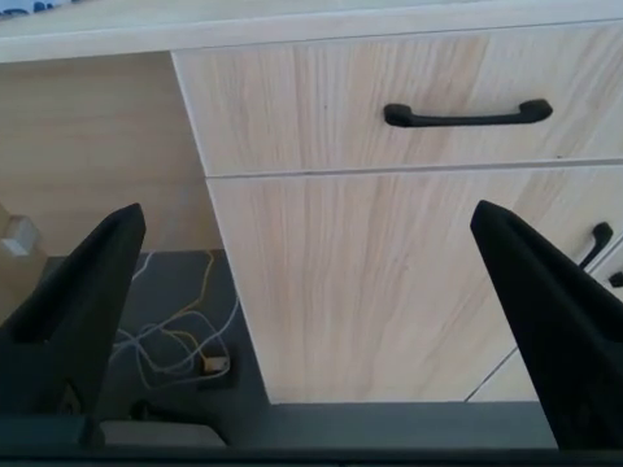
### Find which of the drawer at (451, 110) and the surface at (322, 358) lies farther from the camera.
surface at (322, 358)

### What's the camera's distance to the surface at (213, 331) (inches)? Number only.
44.3

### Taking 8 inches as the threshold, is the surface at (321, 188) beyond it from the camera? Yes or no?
Yes.

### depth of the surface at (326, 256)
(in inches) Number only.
19.4

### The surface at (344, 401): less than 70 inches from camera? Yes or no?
Yes.

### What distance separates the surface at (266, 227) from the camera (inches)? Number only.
17.8

